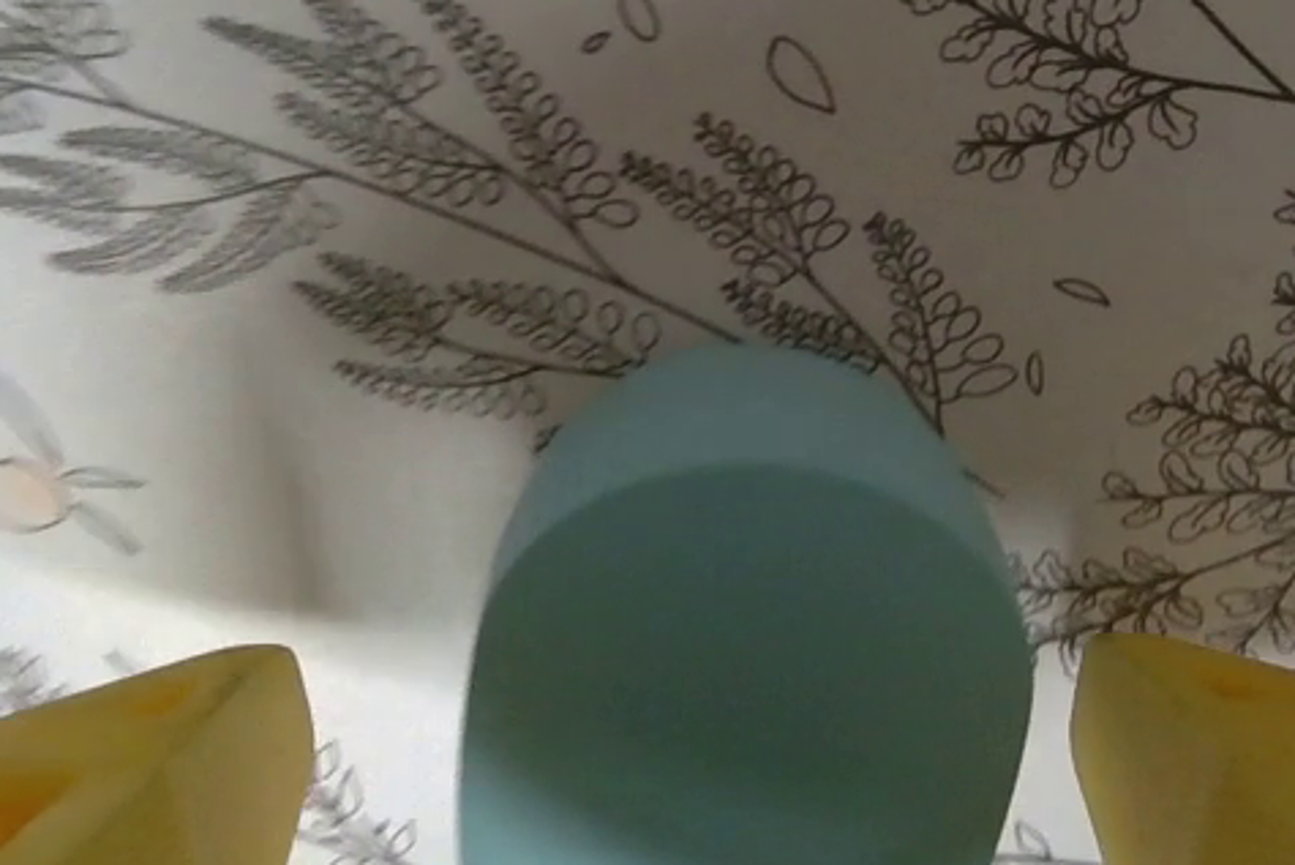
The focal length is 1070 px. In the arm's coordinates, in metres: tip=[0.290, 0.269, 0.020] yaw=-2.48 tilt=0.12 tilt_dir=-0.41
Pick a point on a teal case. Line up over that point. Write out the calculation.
Teal case: at (740, 639)
Spot straight below the gripper: (692, 689)
Gap right in the image ~ 0.004 m
Gap up in the image ~ 0.018 m
Image right, in the arm's axes = (cos(yaw), sin(yaw)) = (cos(-2.48), sin(-2.48)) = (-0.789, -0.614)
Image up, in the arm's axes = (-sin(yaw), cos(yaw)) = (0.614, -0.789)
Move = gap right * image right + gap up * image up = 0.004 * (-0.789, -0.614) + 0.018 * (0.614, -0.789) = (0.008, -0.017) m
Target = tip + move = (0.290, 0.269) + (0.008, -0.017) = (0.298, 0.252) m
Length of the move = sqrt(0.008**2 + (-0.017)**2) = 0.019 m
Already lined up (within 0.02 m)? 0.019 < 0.02, so yes
